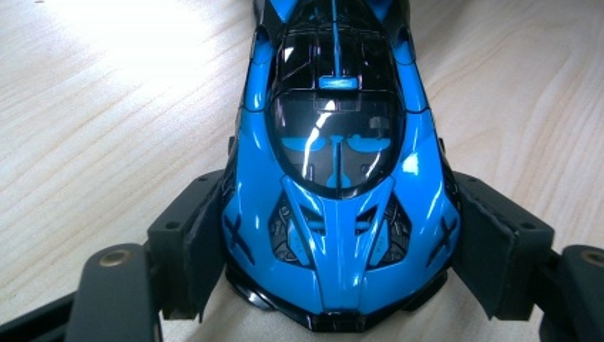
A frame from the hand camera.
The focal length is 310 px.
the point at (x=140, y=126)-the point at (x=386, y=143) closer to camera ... The point at (x=386, y=143)
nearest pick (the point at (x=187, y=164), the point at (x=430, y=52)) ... The point at (x=187, y=164)
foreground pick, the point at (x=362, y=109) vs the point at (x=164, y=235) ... The point at (x=164, y=235)
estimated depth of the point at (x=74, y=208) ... 11 cm
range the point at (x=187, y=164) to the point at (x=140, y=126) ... 3 cm
